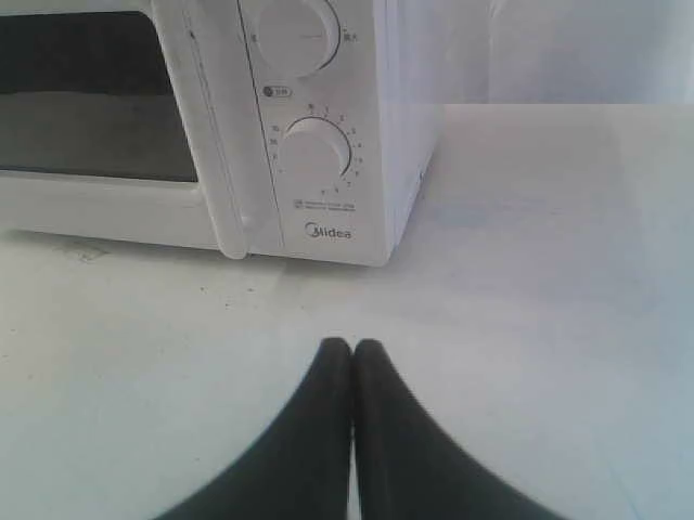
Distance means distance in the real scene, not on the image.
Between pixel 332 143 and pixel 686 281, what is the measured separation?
0.258 metres

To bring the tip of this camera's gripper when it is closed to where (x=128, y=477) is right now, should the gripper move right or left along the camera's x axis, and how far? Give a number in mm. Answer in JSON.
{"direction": "left", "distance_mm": 117}

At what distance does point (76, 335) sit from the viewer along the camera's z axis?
0.388 m

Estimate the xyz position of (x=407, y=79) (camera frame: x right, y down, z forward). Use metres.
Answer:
(0.046, -0.117, 0.398)

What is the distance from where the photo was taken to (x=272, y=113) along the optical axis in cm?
34.1

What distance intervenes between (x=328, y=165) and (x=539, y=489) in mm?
214

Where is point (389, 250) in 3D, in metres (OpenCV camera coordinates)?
(0.033, 0.010, 0.395)

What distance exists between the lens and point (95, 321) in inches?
15.74

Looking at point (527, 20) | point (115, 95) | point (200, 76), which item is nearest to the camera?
point (200, 76)

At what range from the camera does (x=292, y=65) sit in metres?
0.310

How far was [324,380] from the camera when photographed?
0.309 feet

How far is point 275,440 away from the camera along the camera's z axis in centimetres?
7.5

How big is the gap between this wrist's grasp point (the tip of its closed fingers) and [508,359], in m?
0.231

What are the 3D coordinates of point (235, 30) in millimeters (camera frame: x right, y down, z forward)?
(-65, -122, 318)

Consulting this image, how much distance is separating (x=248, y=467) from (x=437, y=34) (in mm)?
509

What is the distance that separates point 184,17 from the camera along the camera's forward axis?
0.964 ft

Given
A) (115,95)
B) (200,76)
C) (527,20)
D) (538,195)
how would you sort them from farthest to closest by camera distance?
1. (527,20)
2. (538,195)
3. (115,95)
4. (200,76)

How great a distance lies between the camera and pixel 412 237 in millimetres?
448

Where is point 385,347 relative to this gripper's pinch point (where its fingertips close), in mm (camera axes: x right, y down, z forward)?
(24, 37, 225)

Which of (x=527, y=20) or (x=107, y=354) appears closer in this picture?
(x=107, y=354)

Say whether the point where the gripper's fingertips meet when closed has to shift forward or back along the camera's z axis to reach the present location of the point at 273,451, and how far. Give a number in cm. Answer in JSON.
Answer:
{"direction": "back", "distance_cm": 4.8}

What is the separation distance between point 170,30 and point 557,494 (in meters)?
0.310

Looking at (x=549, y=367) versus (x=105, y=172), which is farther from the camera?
(x=105, y=172)

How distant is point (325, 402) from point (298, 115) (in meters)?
0.272

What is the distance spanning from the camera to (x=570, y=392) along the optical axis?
301 millimetres

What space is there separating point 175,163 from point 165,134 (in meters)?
0.023
